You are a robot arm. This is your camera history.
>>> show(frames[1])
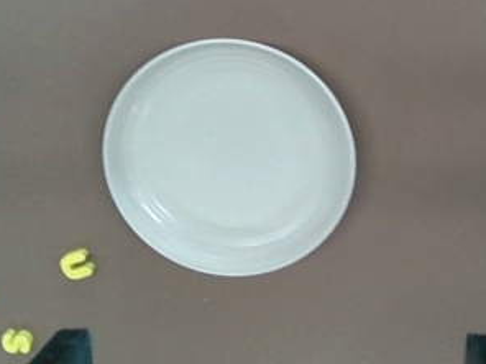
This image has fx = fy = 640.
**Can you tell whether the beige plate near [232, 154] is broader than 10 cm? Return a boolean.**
True

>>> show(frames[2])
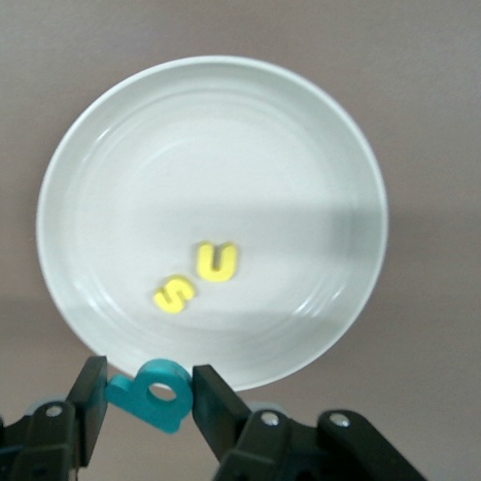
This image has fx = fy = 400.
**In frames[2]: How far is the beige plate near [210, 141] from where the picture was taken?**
About 23.1 cm from the camera.

